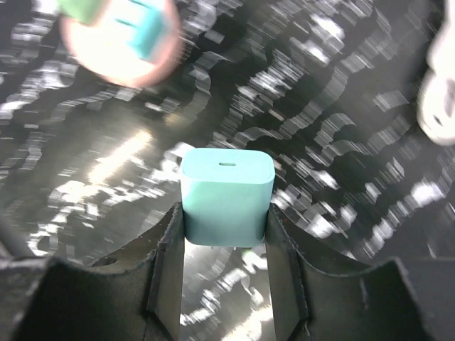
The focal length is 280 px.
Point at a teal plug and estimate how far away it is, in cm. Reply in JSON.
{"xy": [226, 184], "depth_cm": 11.9}
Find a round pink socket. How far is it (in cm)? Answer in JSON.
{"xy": [98, 46], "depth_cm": 25.8}
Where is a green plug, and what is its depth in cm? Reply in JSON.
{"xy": [84, 11], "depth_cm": 23.7}
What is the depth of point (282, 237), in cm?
10.1
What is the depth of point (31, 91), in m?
0.292
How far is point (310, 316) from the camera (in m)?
0.068
